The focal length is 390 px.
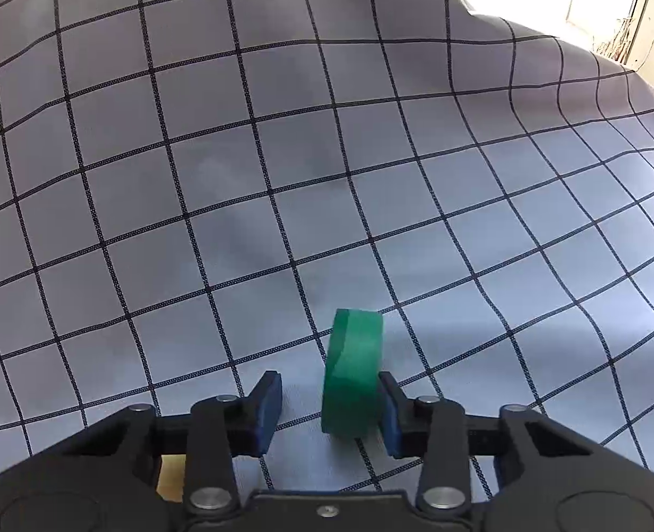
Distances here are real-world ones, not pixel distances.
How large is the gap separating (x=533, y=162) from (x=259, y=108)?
6.30 inches

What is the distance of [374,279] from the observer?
0.624 ft

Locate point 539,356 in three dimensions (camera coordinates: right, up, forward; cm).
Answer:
(9.8, -4.1, 16.1)

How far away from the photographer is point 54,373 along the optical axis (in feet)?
0.531

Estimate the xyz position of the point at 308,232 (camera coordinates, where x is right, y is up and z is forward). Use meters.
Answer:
(-0.009, 0.017, 0.197)

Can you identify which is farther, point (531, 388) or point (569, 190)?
point (569, 190)

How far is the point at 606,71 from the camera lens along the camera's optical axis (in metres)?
0.227

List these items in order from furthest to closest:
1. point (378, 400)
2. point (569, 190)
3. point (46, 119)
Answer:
point (569, 190), point (46, 119), point (378, 400)

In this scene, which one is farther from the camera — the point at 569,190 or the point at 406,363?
the point at 569,190

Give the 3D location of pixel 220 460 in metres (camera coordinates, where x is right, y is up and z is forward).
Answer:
(-0.020, -0.036, 0.066)

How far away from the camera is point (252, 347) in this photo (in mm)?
173

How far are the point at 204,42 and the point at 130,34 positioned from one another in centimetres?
3.8

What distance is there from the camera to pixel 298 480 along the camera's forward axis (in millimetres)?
139

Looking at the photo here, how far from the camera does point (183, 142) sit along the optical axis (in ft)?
0.581

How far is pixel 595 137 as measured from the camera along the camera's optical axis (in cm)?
21.5

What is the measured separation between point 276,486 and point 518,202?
18.6 centimetres

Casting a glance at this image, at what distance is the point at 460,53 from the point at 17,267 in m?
0.283

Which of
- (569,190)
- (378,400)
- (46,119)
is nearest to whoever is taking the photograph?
(378,400)

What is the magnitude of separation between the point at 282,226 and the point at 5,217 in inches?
5.91

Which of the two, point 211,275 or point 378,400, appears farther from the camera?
point 211,275

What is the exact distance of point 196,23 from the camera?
16.4cm

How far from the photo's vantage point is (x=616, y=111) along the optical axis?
0.749 ft

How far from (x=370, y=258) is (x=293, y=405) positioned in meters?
0.081
